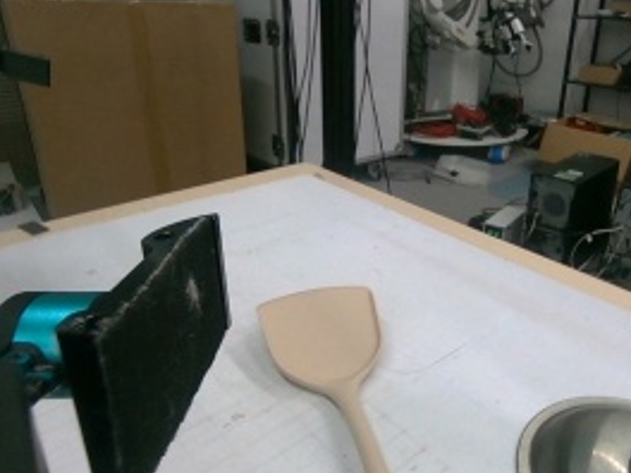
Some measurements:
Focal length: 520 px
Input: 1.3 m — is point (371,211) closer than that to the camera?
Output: yes
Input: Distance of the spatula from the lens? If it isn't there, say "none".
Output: The camera is 0.41 m from the spatula.
